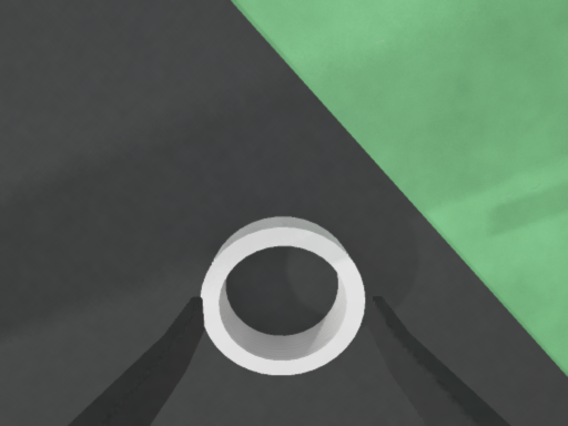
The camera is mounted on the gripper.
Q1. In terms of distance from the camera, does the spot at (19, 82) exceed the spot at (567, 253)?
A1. no

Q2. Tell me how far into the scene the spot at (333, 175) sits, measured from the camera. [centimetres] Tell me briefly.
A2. 17.8 centimetres from the camera.

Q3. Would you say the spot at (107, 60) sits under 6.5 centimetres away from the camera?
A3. no

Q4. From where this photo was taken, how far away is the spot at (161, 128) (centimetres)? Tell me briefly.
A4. Depth: 16.9 centimetres.

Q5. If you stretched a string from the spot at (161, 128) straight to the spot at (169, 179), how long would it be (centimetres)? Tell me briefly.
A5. ~3.0 centimetres

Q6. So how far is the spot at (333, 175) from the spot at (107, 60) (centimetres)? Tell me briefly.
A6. Straight line: 14.3 centimetres.

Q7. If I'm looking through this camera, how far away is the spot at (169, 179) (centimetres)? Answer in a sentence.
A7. The camera is 17.6 centimetres from the spot at (169, 179).

